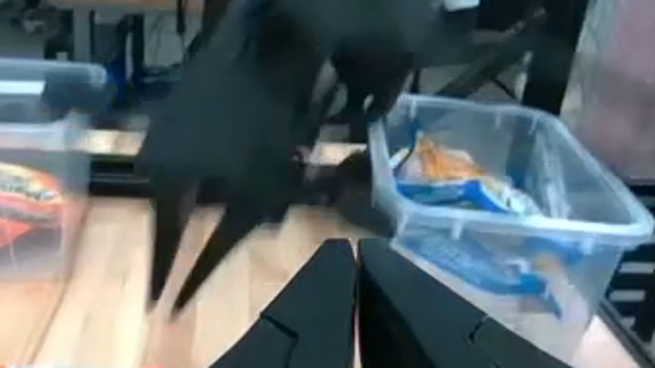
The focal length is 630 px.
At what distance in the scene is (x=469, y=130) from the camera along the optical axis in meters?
0.660

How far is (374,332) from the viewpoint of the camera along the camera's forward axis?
0.293 feet

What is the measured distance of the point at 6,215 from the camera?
496 millimetres

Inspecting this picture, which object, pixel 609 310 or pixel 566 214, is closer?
pixel 566 214

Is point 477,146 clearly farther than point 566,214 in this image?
Yes

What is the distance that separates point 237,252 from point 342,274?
53.2cm

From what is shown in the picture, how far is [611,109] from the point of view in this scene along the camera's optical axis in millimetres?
2995

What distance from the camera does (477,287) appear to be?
46.6 centimetres

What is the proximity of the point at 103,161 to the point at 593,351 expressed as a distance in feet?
1.780

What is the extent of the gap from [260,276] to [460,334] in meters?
0.522

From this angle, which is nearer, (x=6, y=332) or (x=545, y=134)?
(x=6, y=332)

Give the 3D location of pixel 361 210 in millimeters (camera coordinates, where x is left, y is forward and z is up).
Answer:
(-37, 720, -29)

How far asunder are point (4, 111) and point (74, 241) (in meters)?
0.155

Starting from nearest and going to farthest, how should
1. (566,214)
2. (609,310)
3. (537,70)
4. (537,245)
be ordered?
1. (537,245)
2. (566,214)
3. (609,310)
4. (537,70)

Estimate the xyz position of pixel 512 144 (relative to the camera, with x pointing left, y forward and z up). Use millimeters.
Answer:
(-192, 662, 42)

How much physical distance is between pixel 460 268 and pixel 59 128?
0.319m

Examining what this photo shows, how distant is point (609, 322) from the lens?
1.925 ft

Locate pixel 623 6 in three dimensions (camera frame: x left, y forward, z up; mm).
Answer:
(-1397, 2997, 842)

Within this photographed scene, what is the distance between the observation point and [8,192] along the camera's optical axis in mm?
486

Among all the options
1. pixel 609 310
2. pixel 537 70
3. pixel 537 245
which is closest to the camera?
pixel 537 245

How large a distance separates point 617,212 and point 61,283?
447 mm

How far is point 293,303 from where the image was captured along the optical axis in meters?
0.080

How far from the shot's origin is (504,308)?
0.475m
